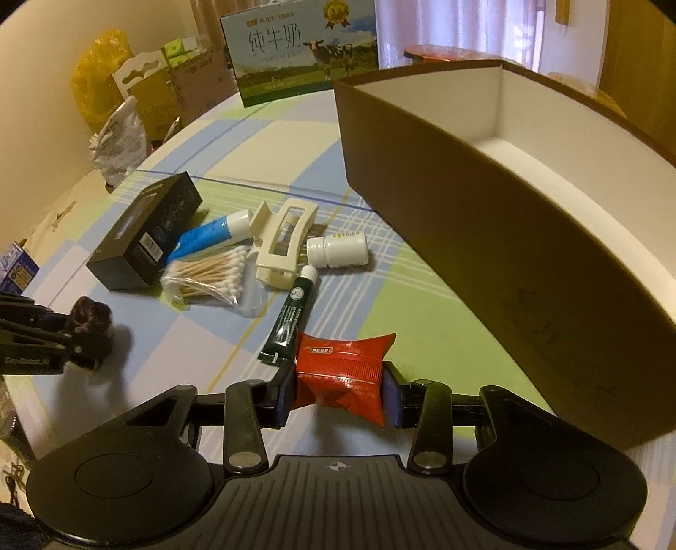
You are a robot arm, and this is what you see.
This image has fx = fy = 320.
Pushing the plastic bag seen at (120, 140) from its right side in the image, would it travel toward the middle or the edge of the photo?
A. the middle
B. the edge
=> B
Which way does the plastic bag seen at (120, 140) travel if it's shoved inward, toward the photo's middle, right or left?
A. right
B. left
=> A
